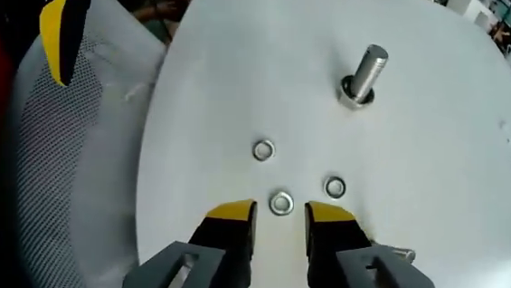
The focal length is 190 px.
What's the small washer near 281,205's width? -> I'd say 1.8 cm.
